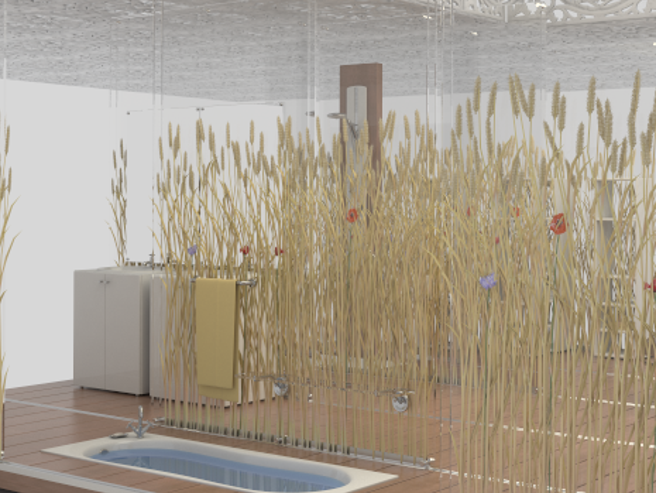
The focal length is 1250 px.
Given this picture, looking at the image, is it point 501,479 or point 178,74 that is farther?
point 178,74

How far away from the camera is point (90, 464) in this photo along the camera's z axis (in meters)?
6.06

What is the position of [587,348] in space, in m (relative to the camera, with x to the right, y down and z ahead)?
(0.85, 0.33, 4.24)

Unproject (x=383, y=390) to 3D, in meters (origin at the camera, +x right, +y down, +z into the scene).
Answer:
(0.25, 0.68, 5.98)

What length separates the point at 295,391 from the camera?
6.51m

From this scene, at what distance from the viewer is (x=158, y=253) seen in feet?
23.1

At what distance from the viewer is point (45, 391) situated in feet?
27.1

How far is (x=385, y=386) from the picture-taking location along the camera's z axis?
6194 mm

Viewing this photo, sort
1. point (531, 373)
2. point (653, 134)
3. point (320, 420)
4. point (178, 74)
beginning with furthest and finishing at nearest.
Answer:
point (178, 74) → point (320, 420) → point (531, 373) → point (653, 134)

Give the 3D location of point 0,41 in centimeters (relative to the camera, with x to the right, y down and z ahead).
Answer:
(-161, -101, 603)

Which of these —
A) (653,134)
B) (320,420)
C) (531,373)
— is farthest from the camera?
(320,420)

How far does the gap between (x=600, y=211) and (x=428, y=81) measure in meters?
1.98

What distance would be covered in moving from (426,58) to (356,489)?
204 centimetres

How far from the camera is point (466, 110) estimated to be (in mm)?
4475

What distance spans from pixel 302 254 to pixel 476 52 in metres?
2.24

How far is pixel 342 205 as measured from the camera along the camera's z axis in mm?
6312

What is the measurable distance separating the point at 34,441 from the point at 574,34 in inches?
149

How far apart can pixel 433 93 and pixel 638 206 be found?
2096mm

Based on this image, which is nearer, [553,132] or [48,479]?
[553,132]

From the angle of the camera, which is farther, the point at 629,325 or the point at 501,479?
the point at 501,479

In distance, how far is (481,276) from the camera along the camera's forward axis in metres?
4.46

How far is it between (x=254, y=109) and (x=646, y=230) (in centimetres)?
296

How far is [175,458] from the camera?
21.1 ft
